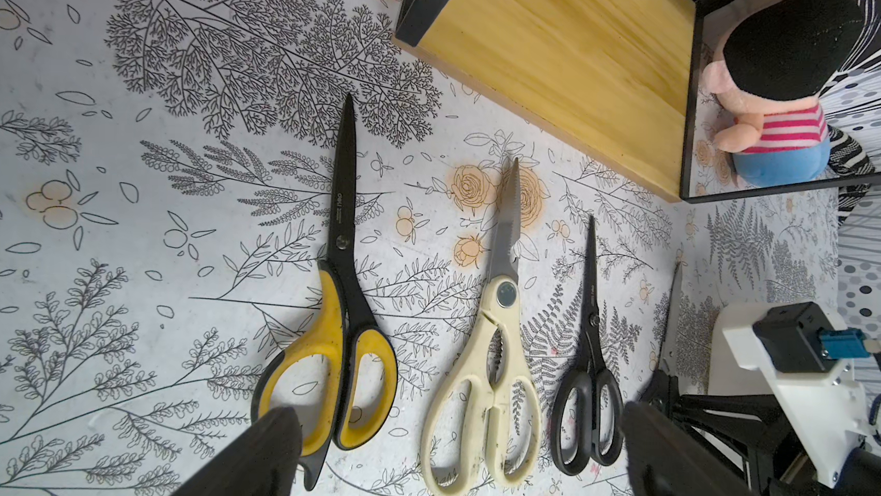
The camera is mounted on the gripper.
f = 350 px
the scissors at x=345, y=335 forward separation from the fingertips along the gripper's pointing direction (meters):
0.070
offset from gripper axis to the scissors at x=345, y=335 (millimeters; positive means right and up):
-54, -38
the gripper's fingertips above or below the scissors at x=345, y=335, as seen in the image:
below
